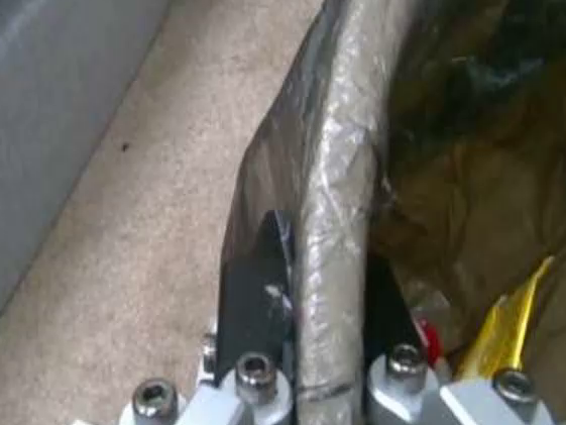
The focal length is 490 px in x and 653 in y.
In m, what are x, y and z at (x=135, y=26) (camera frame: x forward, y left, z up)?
(0.657, 0.198, 0.187)

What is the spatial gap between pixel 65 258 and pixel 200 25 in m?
0.360

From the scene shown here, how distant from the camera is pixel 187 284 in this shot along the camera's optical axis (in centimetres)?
49.7

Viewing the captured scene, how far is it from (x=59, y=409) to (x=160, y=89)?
36.3 cm

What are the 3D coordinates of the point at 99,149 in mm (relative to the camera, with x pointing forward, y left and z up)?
(602, 229, 59)

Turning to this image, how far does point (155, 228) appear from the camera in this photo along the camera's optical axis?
0.535 m

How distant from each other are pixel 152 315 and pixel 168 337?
0.087 feet

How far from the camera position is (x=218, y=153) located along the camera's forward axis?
601 millimetres

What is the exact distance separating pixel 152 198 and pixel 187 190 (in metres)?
0.040

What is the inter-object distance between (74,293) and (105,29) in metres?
0.244

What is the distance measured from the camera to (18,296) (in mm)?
483

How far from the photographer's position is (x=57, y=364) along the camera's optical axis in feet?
1.432

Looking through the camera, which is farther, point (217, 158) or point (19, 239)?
point (217, 158)

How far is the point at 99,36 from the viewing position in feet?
1.870

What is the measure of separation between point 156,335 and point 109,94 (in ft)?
0.887

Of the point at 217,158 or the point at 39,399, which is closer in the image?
the point at 39,399

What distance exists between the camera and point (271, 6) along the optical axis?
77.5 centimetres

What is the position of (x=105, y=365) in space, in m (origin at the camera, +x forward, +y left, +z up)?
(0.438, 0.164, -0.107)

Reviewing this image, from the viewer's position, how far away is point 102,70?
1.927 ft

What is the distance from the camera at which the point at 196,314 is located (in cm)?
47.9
